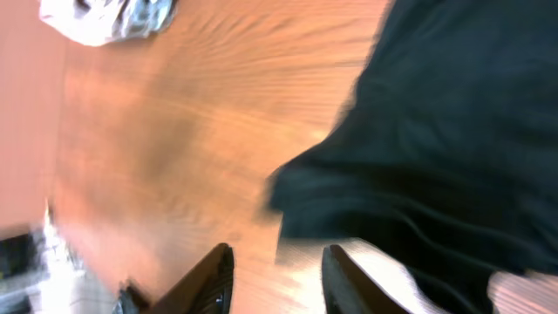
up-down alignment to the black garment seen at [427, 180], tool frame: Down: 0.055 meters
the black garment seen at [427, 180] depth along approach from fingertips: 0.152 meters
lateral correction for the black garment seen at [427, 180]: Right
